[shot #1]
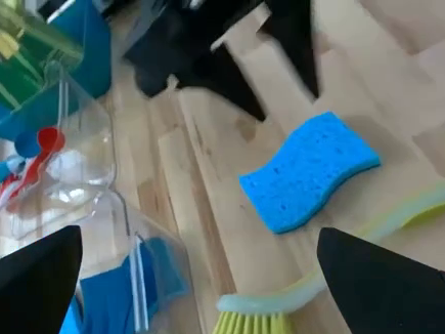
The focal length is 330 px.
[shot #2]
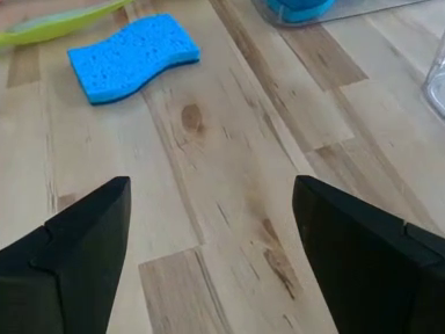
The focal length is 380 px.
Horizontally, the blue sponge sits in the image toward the left.
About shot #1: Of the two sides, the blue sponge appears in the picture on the right.
